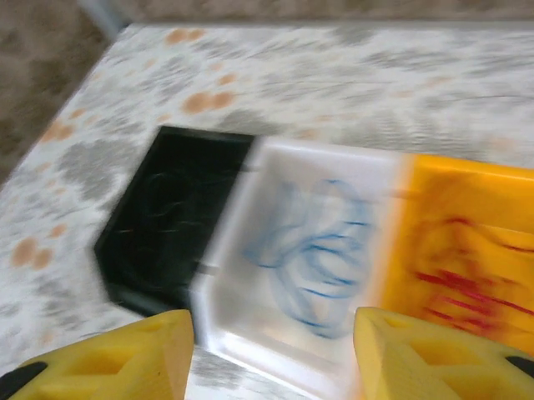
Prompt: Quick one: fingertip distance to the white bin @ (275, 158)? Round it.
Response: 20 cm

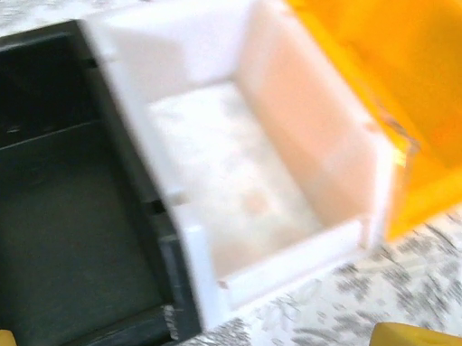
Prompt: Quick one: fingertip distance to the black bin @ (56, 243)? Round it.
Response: 15 cm

